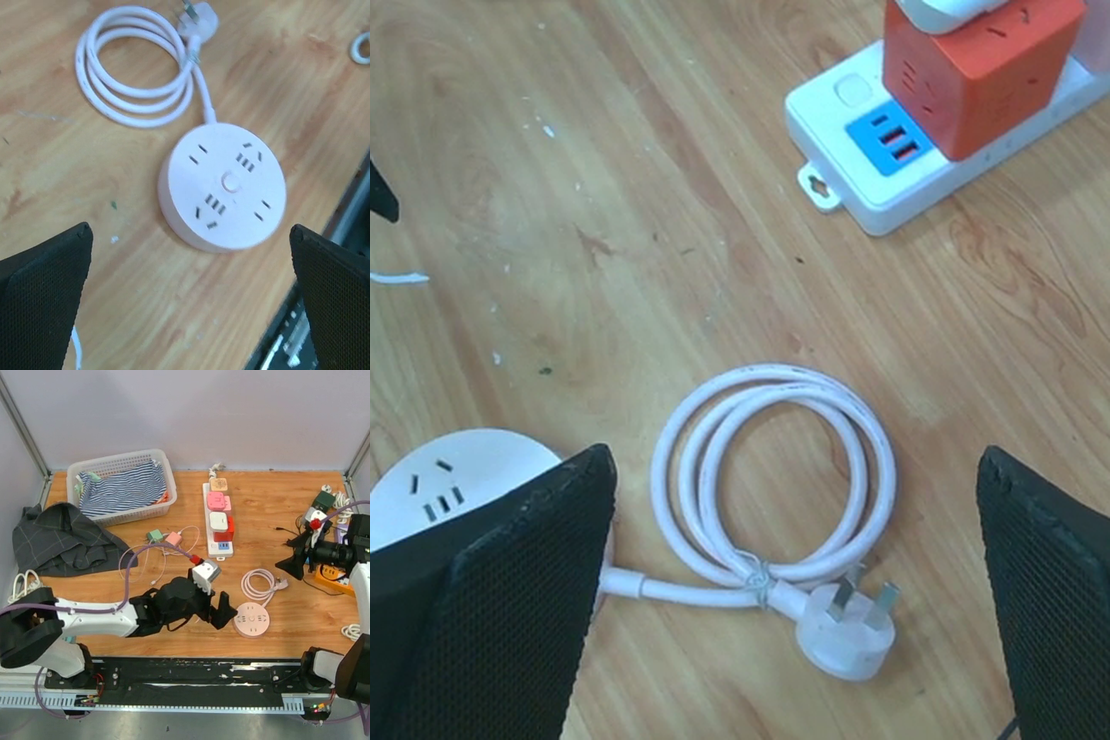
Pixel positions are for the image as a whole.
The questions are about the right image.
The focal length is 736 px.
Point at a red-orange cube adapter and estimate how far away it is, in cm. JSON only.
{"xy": [981, 46], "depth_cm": 28.2}
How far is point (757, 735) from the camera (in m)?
0.293
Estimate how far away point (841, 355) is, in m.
0.340
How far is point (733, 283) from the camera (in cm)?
35.3
